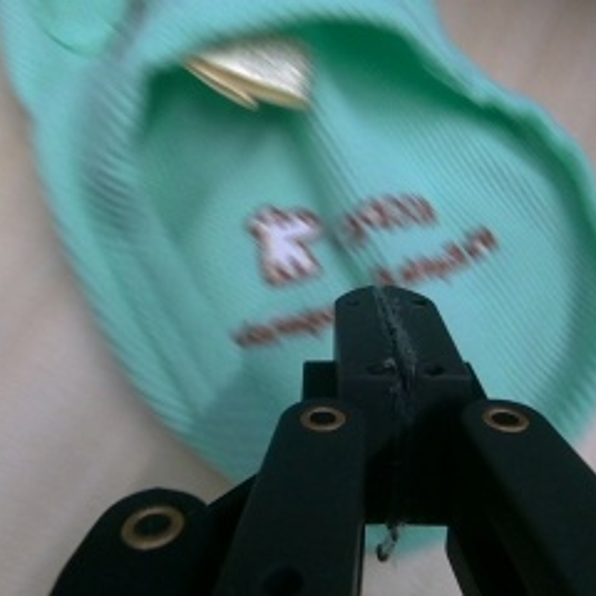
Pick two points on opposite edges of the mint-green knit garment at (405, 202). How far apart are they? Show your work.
Actual size ≈ 16.1 cm
Edges: (66, 246), (594, 179)
Size in the image = √((594 - 66)² + (246 - 179)²) = 532 px
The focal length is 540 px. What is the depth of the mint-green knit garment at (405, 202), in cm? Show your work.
Depth = focal length × actual size / size in the image = 540 × 16.1 / 532 = 16.3 cm
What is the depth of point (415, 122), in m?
0.18
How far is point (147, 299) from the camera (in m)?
0.14
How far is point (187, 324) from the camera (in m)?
0.14
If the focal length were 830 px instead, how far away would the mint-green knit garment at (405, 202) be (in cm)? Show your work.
Depth = focal length × actual size / size in the image = 830 × 16.1 / 532 = 25.1 cm
